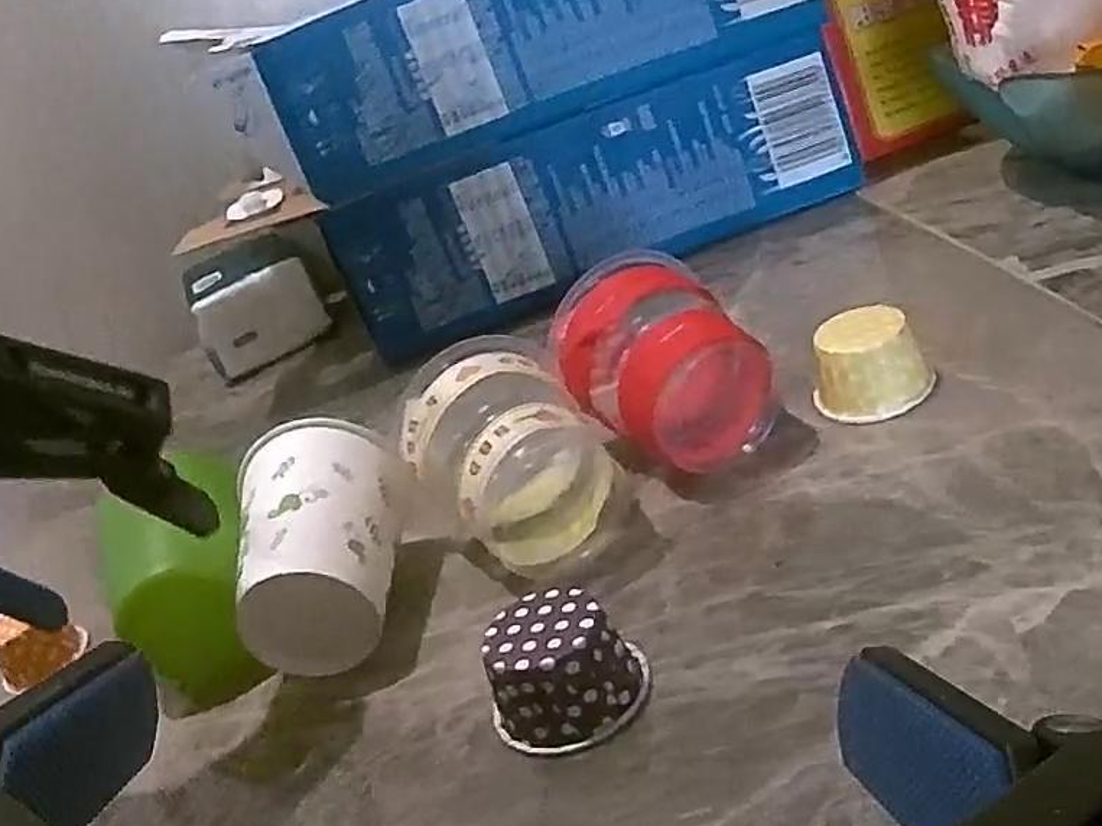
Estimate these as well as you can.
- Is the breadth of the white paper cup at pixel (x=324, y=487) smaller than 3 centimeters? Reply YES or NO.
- NO.
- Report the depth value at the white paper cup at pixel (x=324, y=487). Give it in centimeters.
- In this image, the depth of the white paper cup at pixel (x=324, y=487) is roughly 37.8 centimeters.
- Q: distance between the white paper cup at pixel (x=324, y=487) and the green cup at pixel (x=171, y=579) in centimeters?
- Measured in 3D, the distance from the white paper cup at pixel (x=324, y=487) to the green cup at pixel (x=171, y=579) is 6.7 centimeters.
